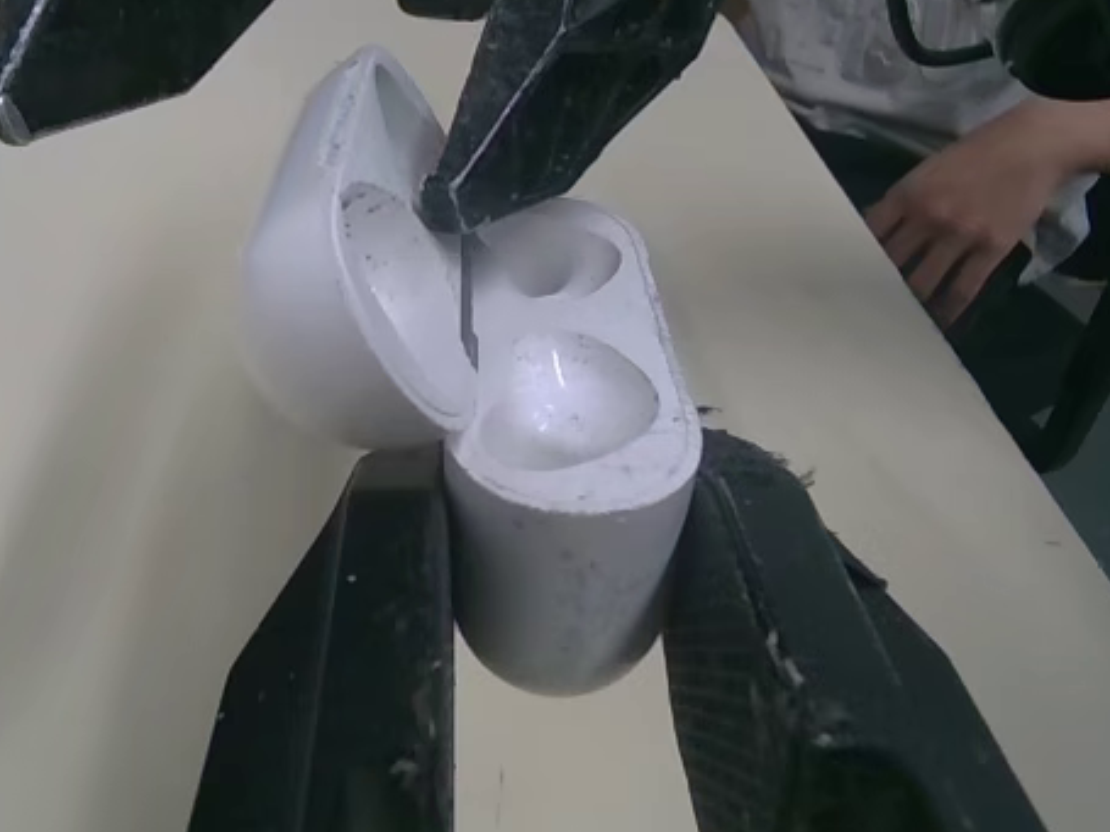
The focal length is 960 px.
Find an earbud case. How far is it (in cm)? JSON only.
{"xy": [567, 435], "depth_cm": 7.7}
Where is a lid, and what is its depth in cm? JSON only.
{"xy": [352, 311], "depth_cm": 7.3}
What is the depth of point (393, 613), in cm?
6.6
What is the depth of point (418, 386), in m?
0.077
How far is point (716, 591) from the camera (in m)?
0.070
